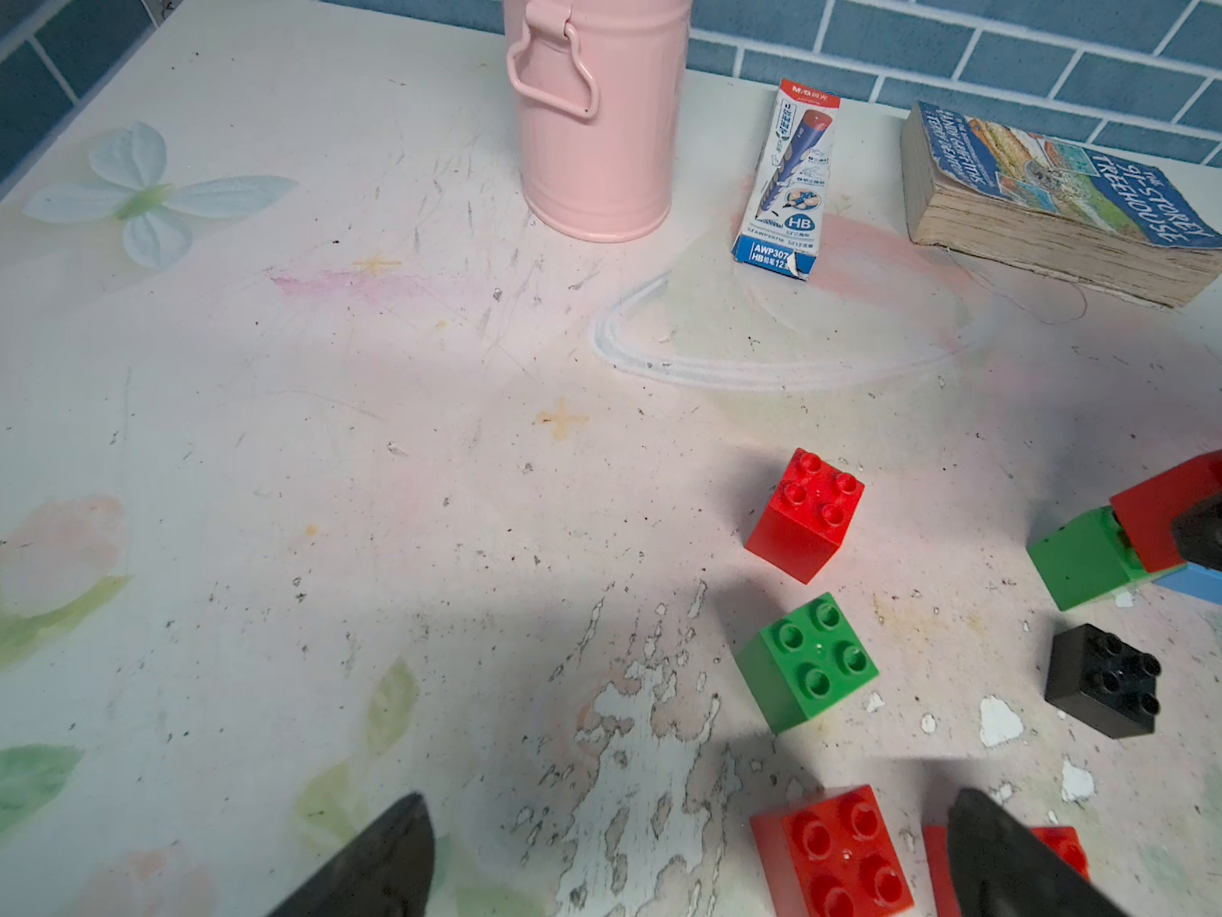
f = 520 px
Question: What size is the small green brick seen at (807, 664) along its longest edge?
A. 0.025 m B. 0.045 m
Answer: B. 0.045 m

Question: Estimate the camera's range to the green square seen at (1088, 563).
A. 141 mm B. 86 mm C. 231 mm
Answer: C. 231 mm

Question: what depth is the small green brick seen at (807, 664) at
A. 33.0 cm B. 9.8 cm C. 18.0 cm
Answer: C. 18.0 cm

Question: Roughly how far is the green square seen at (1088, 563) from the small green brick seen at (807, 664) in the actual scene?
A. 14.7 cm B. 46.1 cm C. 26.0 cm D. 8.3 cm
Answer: A. 14.7 cm

